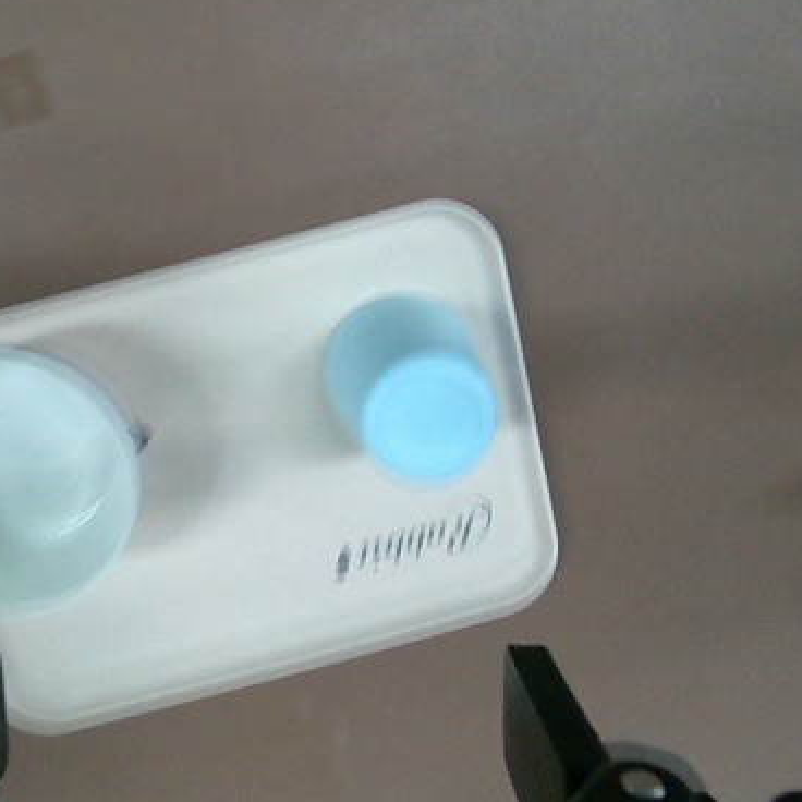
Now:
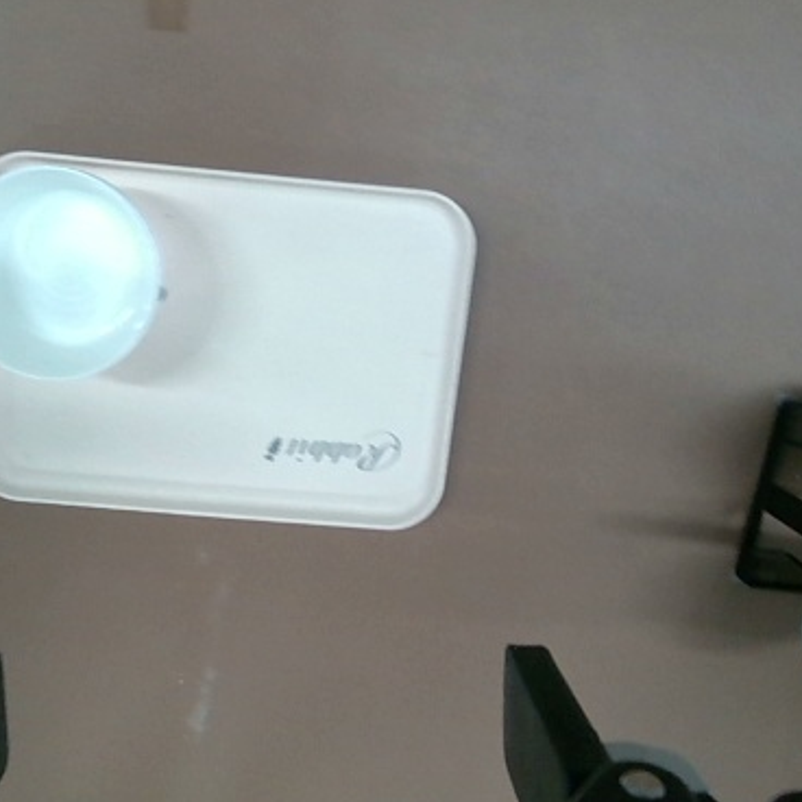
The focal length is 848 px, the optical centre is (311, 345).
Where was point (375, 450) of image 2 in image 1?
[463, 519]
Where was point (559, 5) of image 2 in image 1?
out of view
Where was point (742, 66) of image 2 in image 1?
out of view
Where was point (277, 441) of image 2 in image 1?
[344, 554]
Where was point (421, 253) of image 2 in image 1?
[438, 277]
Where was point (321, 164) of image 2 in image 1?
[278, 214]
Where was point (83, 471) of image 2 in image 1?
[132, 666]
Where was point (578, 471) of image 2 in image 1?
[712, 461]
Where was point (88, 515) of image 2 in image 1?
[156, 710]
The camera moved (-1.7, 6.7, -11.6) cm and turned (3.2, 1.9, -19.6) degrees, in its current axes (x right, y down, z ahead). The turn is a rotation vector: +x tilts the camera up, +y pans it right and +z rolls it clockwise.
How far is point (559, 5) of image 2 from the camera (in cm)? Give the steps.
In image 1: out of view, so can't triangulate
Estimated depth ~ 50.8 cm
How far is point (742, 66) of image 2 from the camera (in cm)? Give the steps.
In image 1: out of view, so can't triangulate
Estimated depth ~ 51.9 cm
